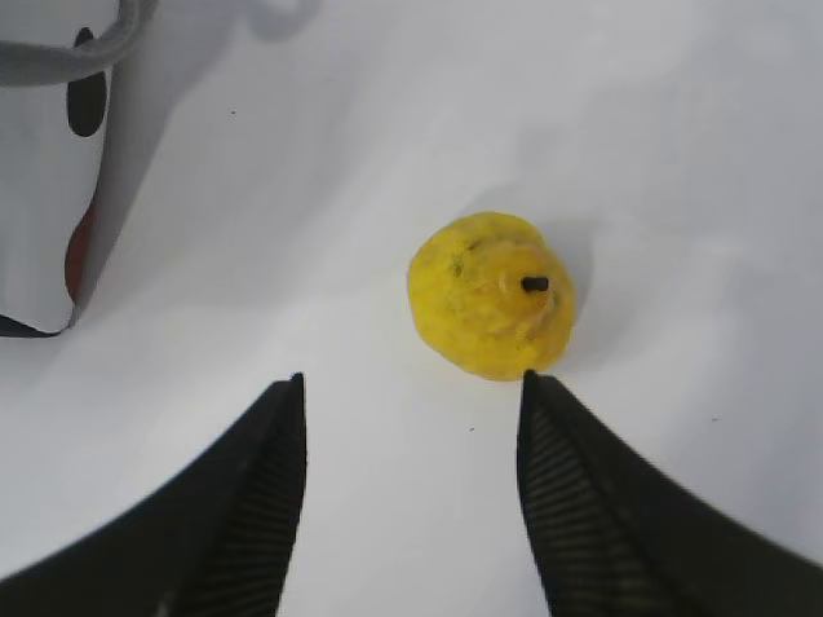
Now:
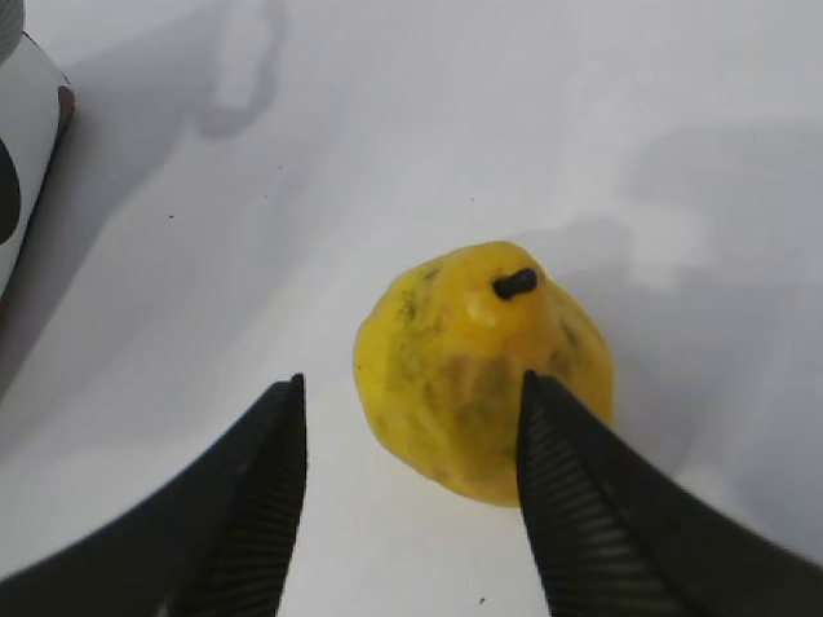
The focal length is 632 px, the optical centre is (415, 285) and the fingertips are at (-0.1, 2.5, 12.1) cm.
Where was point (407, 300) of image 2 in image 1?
[455, 261]
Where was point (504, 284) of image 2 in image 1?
[528, 282]
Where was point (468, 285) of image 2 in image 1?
[506, 280]
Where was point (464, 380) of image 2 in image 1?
[489, 323]
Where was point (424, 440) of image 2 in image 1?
[455, 345]
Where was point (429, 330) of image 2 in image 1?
[472, 290]
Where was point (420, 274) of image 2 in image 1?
[465, 243]
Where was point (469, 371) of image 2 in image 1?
[494, 320]
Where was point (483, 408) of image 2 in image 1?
[500, 337]
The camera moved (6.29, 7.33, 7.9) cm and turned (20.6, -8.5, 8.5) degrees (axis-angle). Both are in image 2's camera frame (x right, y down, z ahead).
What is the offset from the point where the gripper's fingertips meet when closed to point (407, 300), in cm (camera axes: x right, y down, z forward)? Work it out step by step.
Same point in image 1: (455, 261)
Lens distortion: small
Without the rotation = (455, 261) rotated by (-20.6, 8.5, -8.5) degrees = (570, 483)
Disparity in y = 483 - 300 = 183 px
Pixels from centre = 483 - 285 = 198 px
Depth = (focal length * move down - pixels from centre * move ahead) / disparity = (632 * 7.33 - 198 * 7.9) / 183 = (4632.56 - 1564.2) / 183 = 3068.36 / 183 = 16.8 cm
Right of the camera = (x - centre x) * depth / focal length = (407 - 415) * 16.8 / 632 = -0.2 cm
Down from the camera = (y - centre y) * depth / focal length = (300 - 285) * 16.8 / 632 = 0.4 cm
Offset = (right, down, depth) - fingertips = (-0.2, 0.4, 16.8) - (-0.1, 2.5, 12.1) = (-0.1, -2.1, 4.7) cm
If I closed now, would that point be between the fingertips? no
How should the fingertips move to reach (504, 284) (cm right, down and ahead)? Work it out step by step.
Same point in image 1: (528, 282)
Lens distortion: small
Without the rotation = (528, 282) rotated by (-20.6, 8.5, -8.5) degrees = (655, 497)
Disparity in y = 497 - 284 = 213 px
Pixels from centre = 497 - 285 = 212 px
Depth = (focal length * move down - pixels from centre * move ahead) / disparity = (632 * 7.33 - 212 * 7.9) / 213 = (4632.56 - 1674.8) / 213 = 2957.76 / 213 = 13.9 cm
Right of the camera = (x - centre x) * depth / focal length = (504 - 415) * 13.9 / 632 = 2.0 cm
Down from the camera = (y - centre y) * depth / focal length = (284 - 285) * 13.9 / 632 = 0.0 cm
Offset = (right, down, depth) - fingertips = (2.0, 0.0, 13.9) - (-0.1, 2.5, 12.1) = (2.1, -2.5, 1.8) cm
If I closed now, would that point be between the fingertips? no
